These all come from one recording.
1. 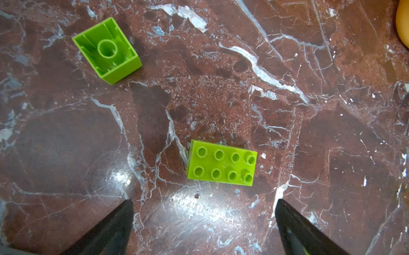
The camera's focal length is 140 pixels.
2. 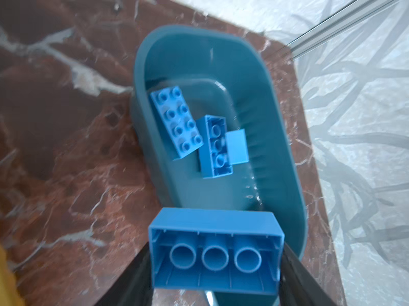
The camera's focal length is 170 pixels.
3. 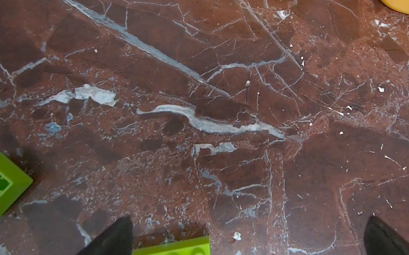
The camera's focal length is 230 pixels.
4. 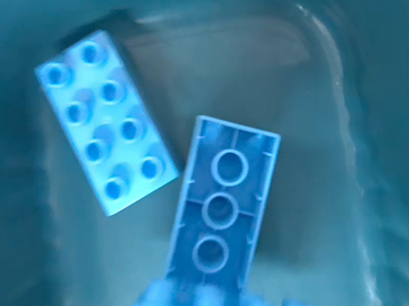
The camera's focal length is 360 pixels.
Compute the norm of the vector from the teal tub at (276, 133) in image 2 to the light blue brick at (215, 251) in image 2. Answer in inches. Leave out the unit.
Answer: 6.4
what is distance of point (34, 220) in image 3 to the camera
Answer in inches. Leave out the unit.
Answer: 7.8
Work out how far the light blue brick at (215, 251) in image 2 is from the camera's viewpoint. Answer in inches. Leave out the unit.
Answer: 3.4
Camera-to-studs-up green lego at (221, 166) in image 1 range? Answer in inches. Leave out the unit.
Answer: 5.2
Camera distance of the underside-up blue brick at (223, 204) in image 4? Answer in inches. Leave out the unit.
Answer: 5.5
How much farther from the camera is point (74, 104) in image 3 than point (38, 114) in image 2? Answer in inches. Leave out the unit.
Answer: 3.0
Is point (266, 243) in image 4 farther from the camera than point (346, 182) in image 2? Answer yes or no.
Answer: No
